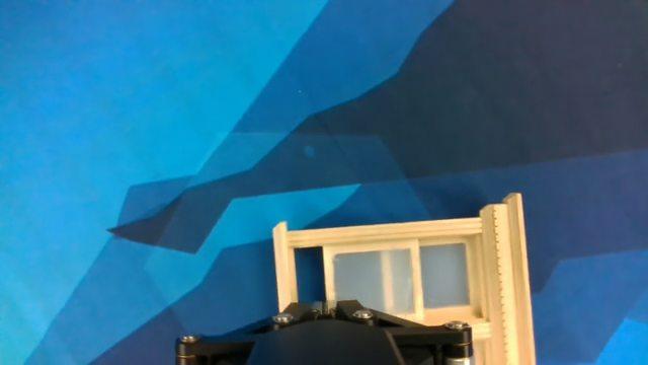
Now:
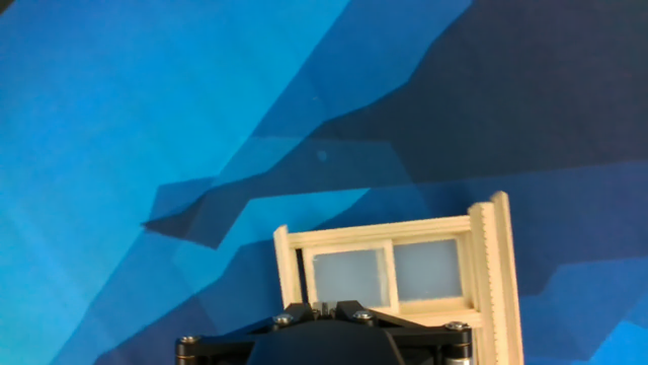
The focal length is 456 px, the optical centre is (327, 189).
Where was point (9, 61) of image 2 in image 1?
out of view
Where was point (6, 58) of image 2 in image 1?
out of view
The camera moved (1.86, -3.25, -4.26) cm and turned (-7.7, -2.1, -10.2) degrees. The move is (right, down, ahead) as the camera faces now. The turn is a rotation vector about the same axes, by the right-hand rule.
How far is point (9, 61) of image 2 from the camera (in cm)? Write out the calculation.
In image 1: out of view, so can't triangulate
Depth ~ 30.5 cm
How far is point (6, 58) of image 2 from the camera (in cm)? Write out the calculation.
In image 1: out of view, so can't triangulate
Depth ~ 30.4 cm
